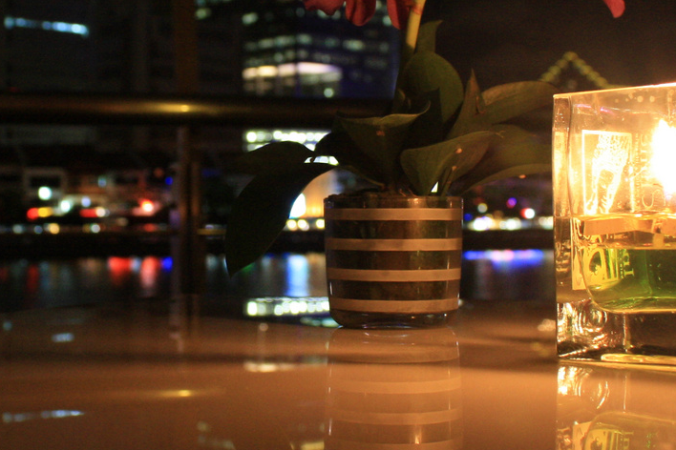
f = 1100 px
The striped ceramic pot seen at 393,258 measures 58 mm across.
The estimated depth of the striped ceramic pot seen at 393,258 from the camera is 461 mm.
